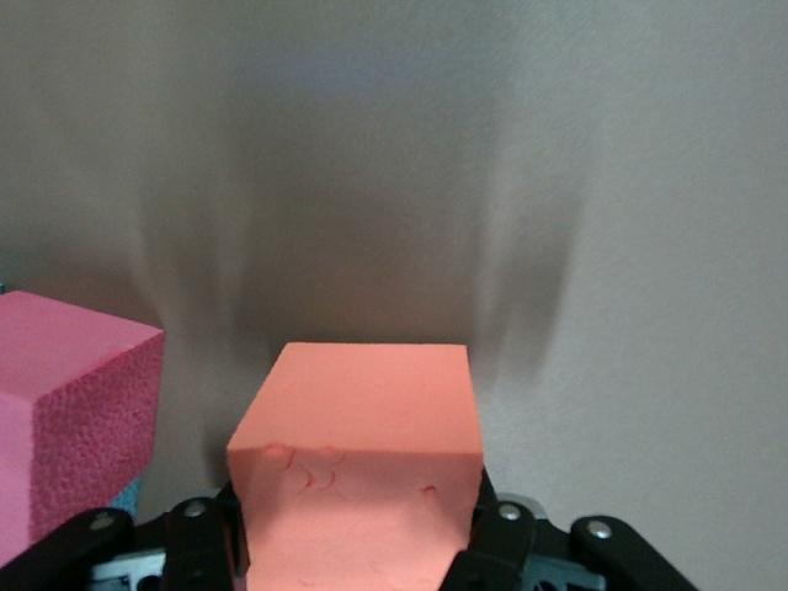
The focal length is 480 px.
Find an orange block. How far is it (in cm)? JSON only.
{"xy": [353, 450], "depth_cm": 10.7}
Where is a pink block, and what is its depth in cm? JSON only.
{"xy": [80, 369], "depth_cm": 14.2}
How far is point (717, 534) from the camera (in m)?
0.176
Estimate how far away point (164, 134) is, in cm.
15.8
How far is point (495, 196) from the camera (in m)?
0.154
